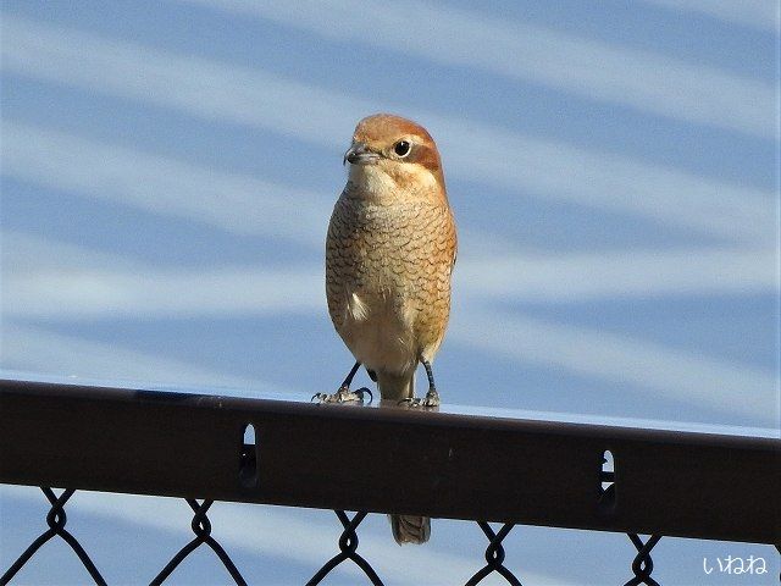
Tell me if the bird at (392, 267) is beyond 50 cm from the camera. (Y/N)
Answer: Y
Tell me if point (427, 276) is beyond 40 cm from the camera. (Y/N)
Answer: Y
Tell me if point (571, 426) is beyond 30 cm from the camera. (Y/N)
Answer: Y
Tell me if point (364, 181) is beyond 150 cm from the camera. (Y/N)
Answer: N
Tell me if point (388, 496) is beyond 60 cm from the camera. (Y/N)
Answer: N
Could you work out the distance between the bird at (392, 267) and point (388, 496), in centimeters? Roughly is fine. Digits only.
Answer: 31
